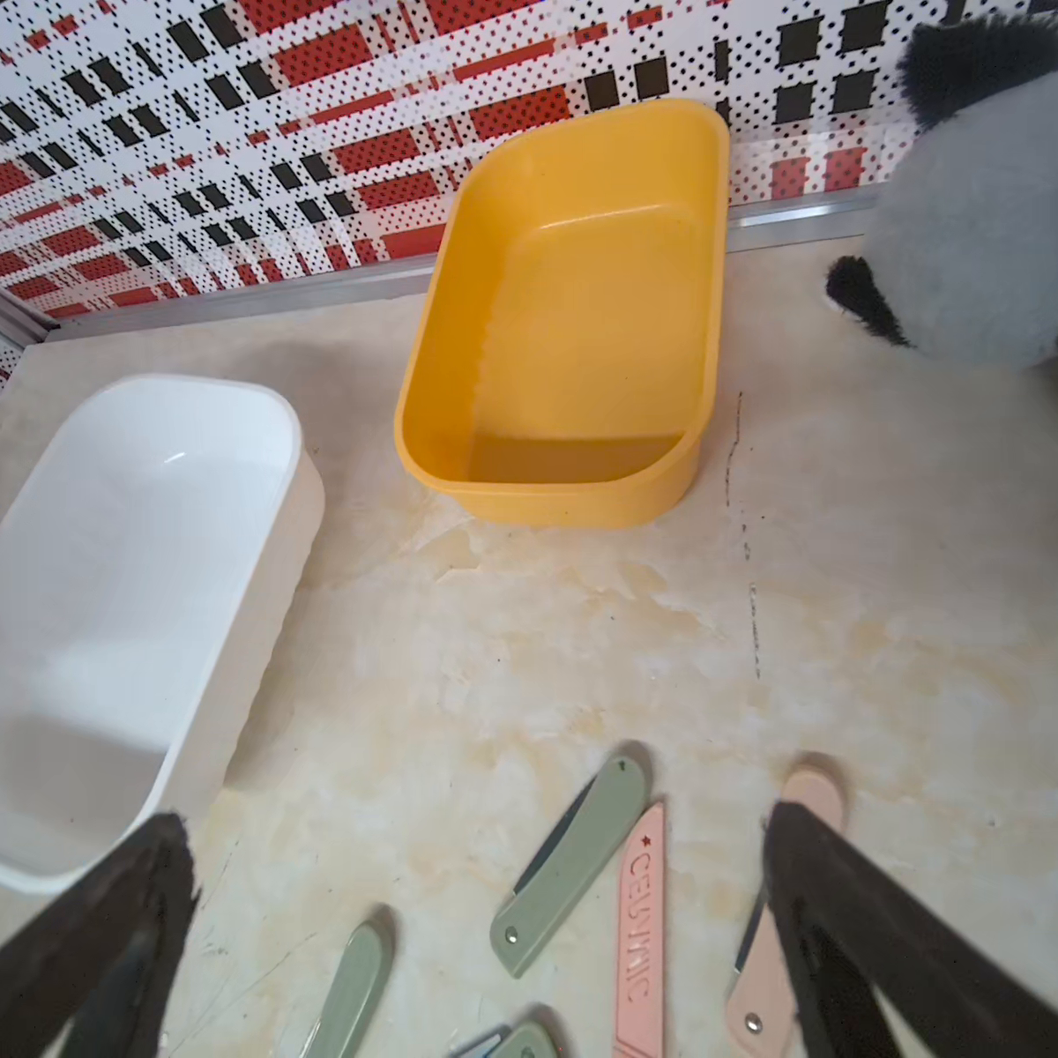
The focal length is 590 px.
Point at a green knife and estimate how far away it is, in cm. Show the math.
Location: (596, 824)
Edge pixels: (497, 956), (640, 765)
Size in pixels = √((640 − 497)² + (956 − 765)²) = 239 px
True size ≈ 10.0 cm
Depth = focal length × true size / size in pixels = 590 × 10.0 / 239 = 24.7 cm
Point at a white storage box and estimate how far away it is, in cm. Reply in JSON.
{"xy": [131, 585], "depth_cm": 38.1}
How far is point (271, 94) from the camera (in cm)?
40.8
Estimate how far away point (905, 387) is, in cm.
29.6
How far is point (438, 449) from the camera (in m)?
0.35
